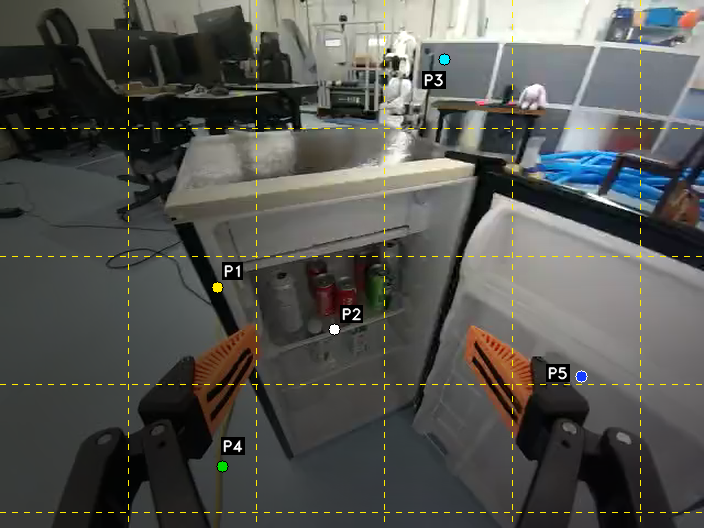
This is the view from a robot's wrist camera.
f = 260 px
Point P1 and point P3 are 3.375m apart.
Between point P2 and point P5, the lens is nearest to point P5.
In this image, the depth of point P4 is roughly 0.753m.
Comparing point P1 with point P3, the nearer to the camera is point P1.
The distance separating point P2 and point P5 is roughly 0.494m.
